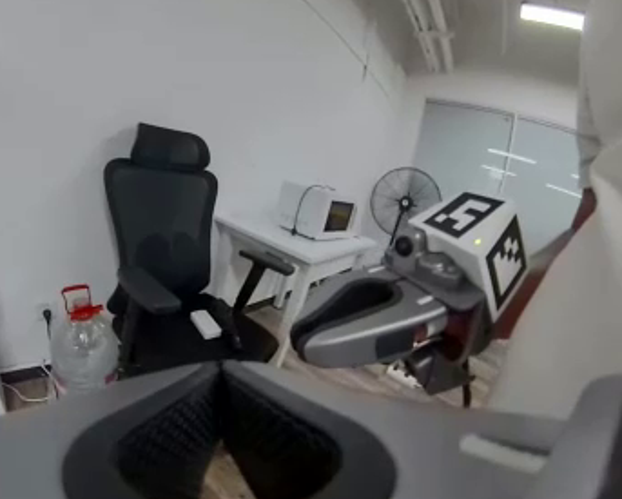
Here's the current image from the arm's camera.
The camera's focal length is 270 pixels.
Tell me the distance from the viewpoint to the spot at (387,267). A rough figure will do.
~272mm
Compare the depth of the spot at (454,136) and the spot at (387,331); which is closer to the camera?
The spot at (387,331)
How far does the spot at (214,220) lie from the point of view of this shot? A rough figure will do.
~1341mm
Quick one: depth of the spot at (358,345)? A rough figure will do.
~184mm
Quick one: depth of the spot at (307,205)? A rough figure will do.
~1393mm
